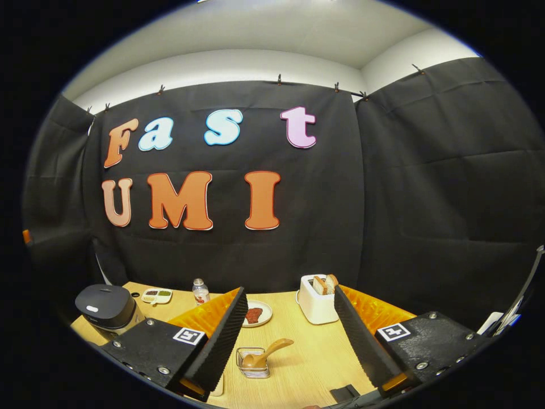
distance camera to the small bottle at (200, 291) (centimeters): 58.0
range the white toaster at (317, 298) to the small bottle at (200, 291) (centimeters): 42.8
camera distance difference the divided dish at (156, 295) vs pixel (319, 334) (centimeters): 21.8
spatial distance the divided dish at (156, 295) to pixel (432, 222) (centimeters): 132.7
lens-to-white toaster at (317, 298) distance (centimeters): 50.5
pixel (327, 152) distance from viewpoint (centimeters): 88.0
